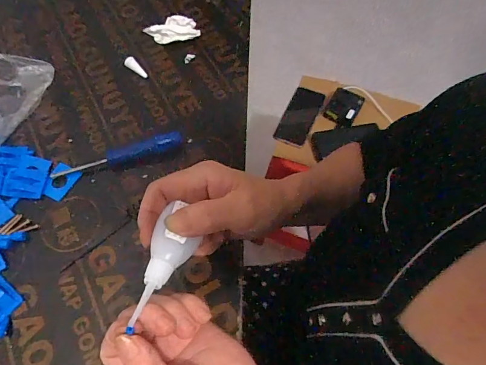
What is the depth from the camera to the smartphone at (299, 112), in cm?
87.0
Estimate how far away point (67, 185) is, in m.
0.415
